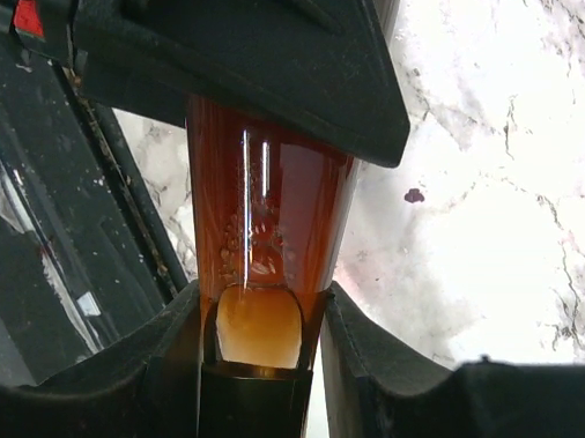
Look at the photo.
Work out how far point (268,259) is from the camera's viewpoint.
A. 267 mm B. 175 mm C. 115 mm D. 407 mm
C
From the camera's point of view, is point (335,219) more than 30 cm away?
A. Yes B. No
B
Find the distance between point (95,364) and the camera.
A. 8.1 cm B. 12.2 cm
A
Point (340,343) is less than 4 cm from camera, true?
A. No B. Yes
A
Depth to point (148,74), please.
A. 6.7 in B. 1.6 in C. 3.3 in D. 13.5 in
C
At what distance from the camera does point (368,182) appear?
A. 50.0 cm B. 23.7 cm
B
